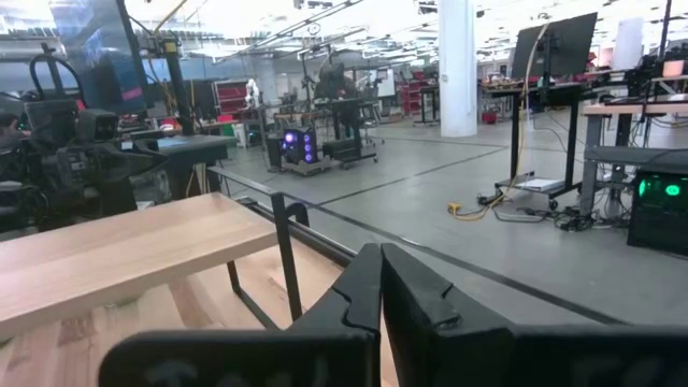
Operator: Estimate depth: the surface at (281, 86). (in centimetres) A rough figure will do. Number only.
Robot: 531
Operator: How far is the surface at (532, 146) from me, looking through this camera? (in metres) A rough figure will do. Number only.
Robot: 4.39
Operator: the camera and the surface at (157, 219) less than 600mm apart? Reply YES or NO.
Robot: YES
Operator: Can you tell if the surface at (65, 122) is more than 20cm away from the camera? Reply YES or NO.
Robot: YES
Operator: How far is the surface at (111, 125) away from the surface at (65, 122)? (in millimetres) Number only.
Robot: 65
